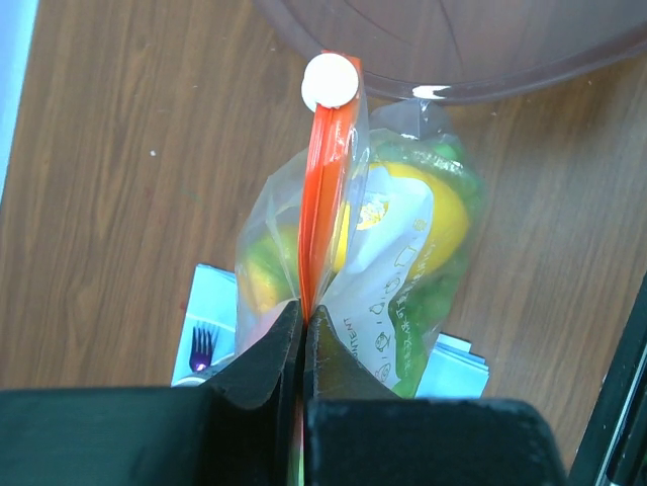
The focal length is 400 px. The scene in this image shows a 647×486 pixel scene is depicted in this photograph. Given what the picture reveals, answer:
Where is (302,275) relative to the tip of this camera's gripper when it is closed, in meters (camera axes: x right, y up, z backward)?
(0.000, 0.015, 0.023)

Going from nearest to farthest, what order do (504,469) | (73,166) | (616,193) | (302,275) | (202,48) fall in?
(504,469) < (302,275) < (616,193) < (202,48) < (73,166)

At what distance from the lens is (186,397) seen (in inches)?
1.31

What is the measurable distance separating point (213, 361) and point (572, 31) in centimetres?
46.1

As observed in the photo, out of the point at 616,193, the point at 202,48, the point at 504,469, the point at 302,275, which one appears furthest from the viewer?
the point at 202,48

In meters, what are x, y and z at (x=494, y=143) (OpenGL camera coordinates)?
(0.147, 0.092, -0.350)

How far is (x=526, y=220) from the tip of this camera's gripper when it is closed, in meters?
0.27

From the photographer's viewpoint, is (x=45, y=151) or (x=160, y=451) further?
(x=45, y=151)

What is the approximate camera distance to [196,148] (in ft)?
1.40

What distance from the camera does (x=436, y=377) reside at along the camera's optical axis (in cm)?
36.8

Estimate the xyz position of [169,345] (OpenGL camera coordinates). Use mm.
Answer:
(-182, -112, -444)

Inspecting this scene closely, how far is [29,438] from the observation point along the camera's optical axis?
0.101ft

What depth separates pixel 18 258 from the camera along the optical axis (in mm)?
495

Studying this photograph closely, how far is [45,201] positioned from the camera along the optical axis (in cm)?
48.0

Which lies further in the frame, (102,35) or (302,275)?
(102,35)

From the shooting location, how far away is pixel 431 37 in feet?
1.18

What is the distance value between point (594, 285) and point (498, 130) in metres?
0.16

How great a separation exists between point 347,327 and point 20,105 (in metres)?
0.55

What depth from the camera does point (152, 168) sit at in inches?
17.34

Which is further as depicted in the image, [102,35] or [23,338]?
[23,338]

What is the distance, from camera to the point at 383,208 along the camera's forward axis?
0.565 feet

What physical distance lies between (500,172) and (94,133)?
1.466 ft

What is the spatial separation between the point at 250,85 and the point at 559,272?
1.138 ft

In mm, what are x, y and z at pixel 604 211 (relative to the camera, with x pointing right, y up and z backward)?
(233, 30, -331)

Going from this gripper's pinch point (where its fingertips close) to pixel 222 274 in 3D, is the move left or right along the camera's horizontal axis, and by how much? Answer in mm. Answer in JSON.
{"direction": "left", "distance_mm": 105}

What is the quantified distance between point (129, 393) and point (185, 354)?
43.7 centimetres

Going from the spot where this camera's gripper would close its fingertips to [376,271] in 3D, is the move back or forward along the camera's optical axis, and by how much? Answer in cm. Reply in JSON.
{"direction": "forward", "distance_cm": 2.4}
